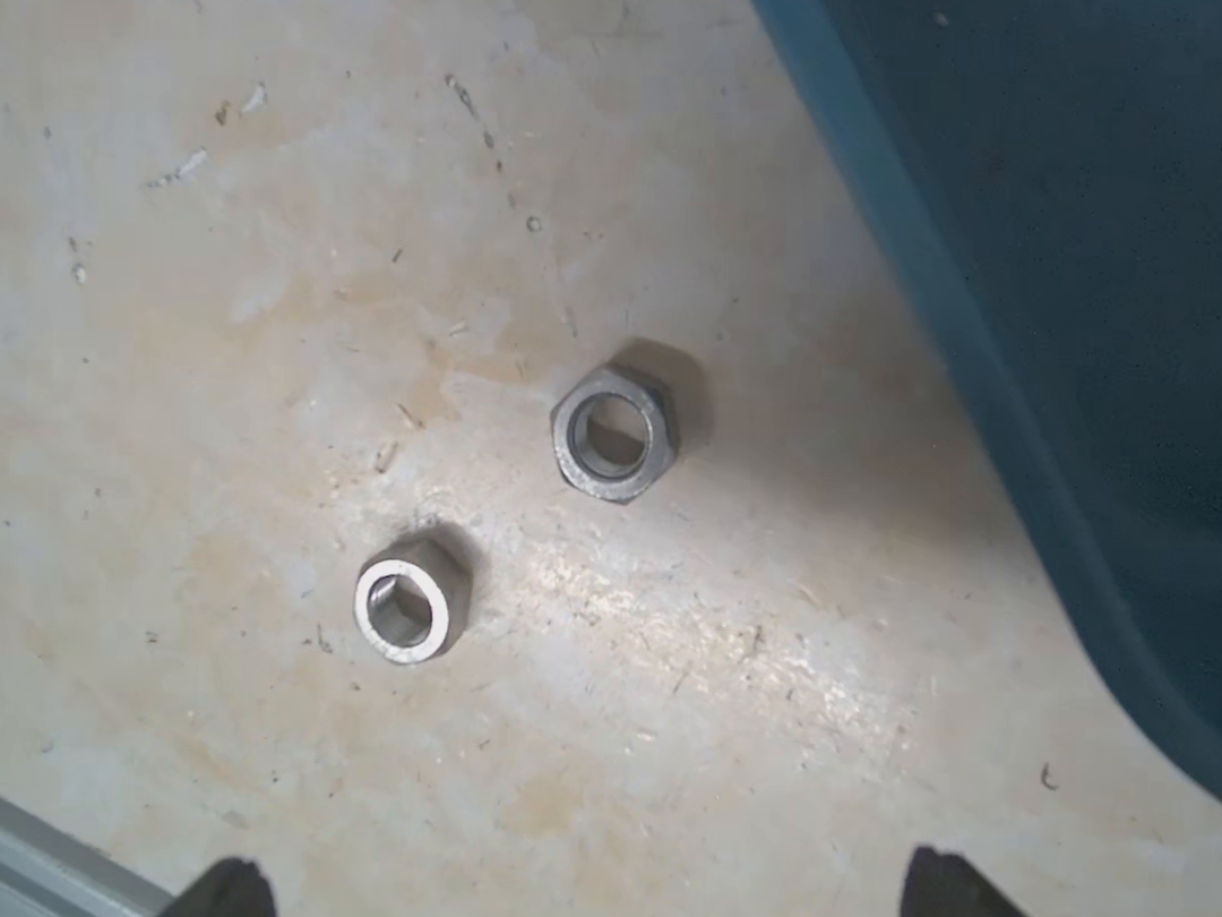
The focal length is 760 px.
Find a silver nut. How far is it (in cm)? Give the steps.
Position in the image: (617, 437)
Opposite edges: (567, 481), (663, 385)
Size in pixels = √((663 - 567)² + (481 - 385)²) = 136 px
True size ≈ 2.7 cm
Distance from the camera = focal length · true size / size in pixels = 760 · 2.7 / 136 = 15.1 cm
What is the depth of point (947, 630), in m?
0.155
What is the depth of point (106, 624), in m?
0.213
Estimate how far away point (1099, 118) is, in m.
0.130
